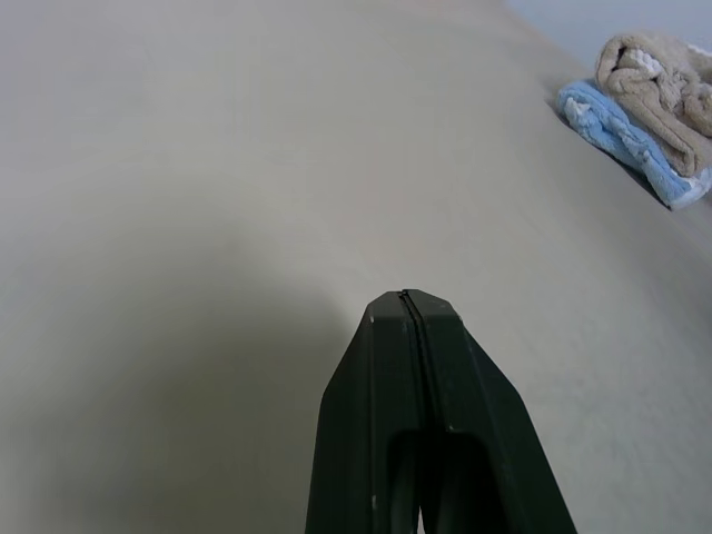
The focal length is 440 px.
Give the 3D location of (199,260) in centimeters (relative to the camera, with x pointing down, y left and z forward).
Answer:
(-0.2, 4.7, 13.3)

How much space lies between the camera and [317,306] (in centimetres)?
13.7

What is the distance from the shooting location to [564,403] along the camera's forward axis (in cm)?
15.8

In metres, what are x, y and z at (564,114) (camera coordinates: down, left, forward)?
(-0.140, -0.189, 0.393)

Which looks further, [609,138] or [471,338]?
[609,138]

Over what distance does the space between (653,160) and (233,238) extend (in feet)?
1.121

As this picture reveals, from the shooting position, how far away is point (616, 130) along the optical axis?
35.2cm

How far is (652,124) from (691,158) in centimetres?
3.8

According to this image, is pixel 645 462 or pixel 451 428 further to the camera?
pixel 645 462

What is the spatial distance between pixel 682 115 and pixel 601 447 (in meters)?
0.309

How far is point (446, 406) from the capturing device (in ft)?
0.197

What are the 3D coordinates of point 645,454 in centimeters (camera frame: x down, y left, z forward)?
(6.8, -10.6, 15.8)

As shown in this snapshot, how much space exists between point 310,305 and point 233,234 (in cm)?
3.6

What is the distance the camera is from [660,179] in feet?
1.103

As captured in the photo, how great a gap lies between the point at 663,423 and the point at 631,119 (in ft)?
0.884

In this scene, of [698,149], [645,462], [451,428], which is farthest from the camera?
[698,149]

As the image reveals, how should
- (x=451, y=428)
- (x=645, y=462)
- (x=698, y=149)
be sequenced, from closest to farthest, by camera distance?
(x=451, y=428) < (x=645, y=462) < (x=698, y=149)

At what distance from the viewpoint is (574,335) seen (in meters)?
0.186

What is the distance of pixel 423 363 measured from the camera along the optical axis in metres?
0.067

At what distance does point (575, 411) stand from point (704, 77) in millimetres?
349

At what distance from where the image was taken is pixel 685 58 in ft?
1.166

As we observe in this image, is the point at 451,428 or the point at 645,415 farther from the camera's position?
the point at 645,415

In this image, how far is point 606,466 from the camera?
0.481 ft
